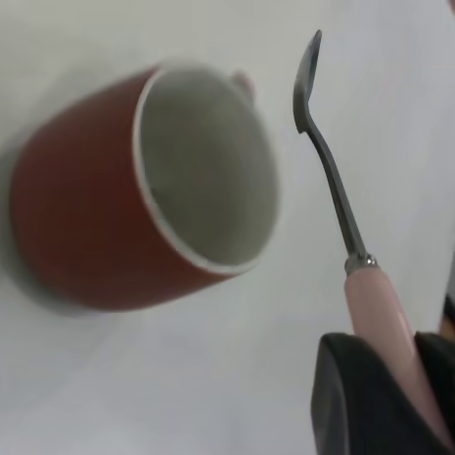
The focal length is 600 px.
**Question:** Give me the width of the red cup, please. Measure in mm.
**Answer:** 112 millimeters

**Question:** How far is the red cup from me, looking through this camera in mm?
**Answer:** 197 millimeters

